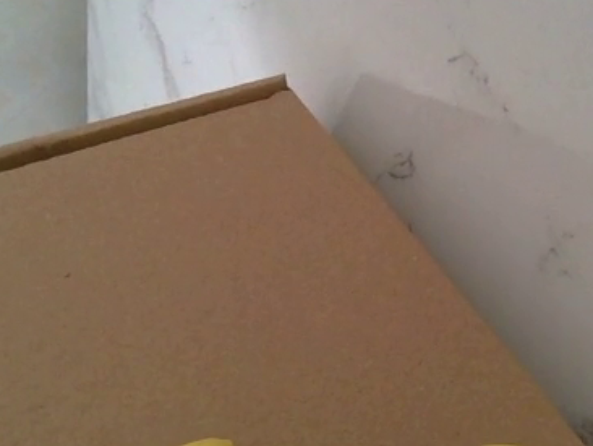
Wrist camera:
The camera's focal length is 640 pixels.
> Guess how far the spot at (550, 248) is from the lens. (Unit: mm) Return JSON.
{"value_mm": 133}
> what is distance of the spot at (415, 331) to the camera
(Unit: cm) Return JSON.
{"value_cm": 12.4}
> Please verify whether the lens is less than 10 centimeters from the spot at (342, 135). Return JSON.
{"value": false}
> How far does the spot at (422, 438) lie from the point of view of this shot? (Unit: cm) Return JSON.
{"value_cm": 10.6}
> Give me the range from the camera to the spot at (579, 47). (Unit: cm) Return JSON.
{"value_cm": 12.1}
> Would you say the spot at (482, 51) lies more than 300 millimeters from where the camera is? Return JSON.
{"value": false}
